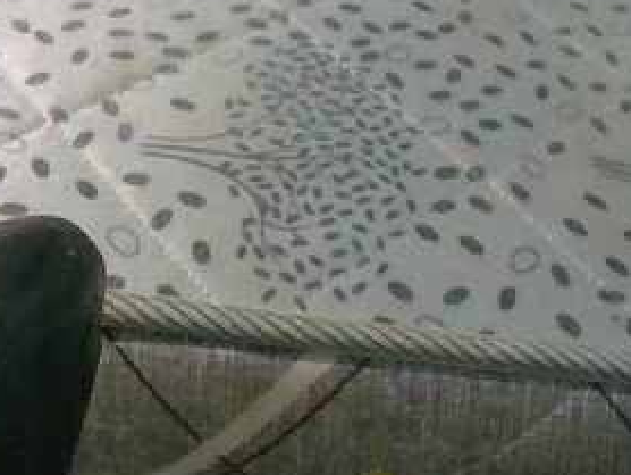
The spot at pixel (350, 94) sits 33 centimetres from the camera.
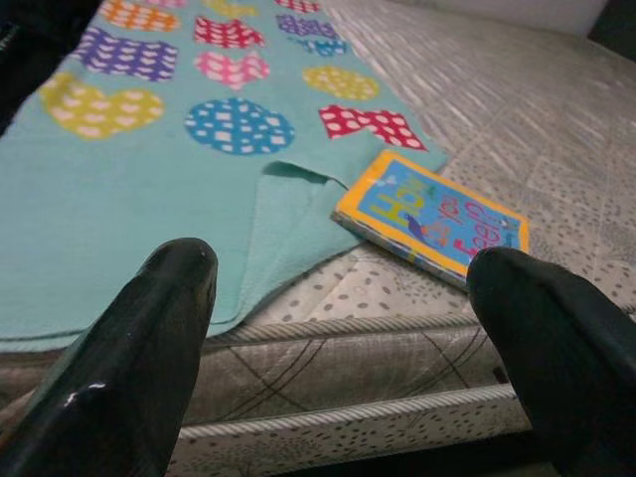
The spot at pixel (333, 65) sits 70 centimetres from the camera.
